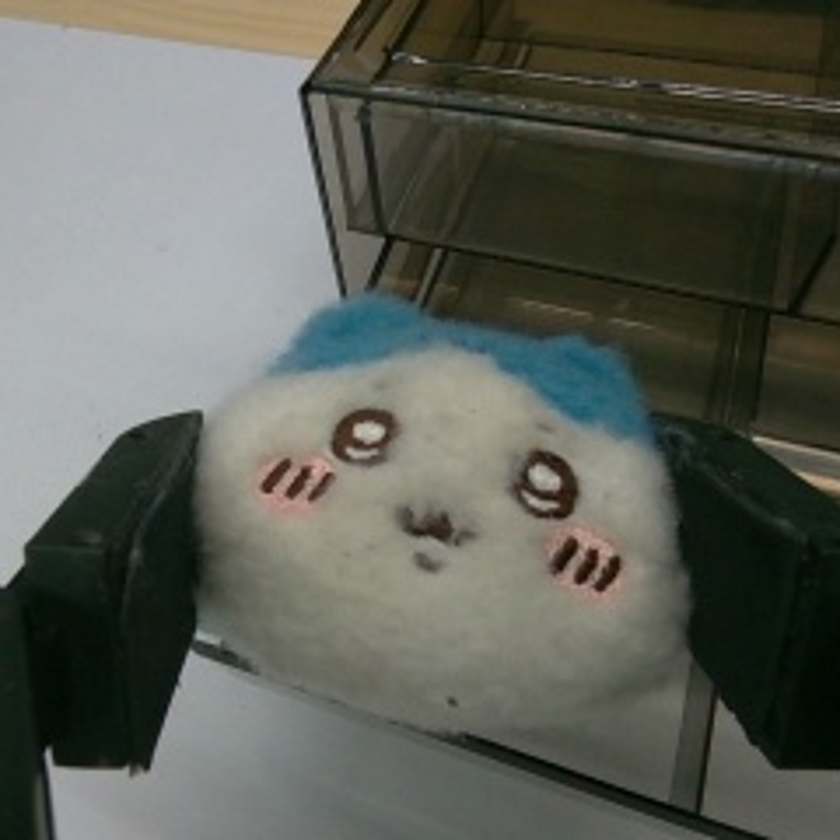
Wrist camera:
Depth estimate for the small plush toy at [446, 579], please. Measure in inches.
Approximately 2.8 inches.

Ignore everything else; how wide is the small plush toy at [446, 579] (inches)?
Approximately 2.0 inches.

